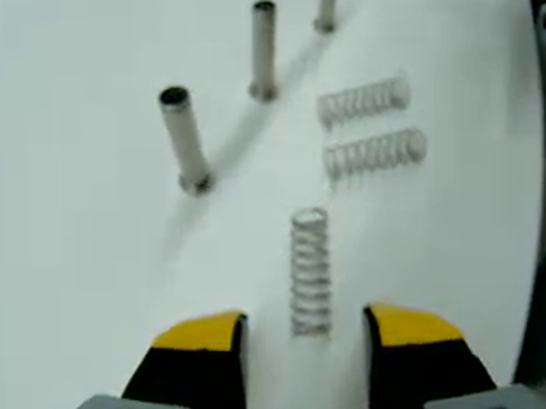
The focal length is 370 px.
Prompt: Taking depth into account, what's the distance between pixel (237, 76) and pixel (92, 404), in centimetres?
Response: 19.1 centimetres

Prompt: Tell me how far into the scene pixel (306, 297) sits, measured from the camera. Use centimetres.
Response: 15.2 centimetres

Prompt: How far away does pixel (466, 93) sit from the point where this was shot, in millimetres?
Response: 210 millimetres

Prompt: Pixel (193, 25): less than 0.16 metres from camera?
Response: no

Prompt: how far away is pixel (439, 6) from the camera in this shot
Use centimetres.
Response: 26.0 centimetres

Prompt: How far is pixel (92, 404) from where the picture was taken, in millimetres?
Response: 62 millimetres

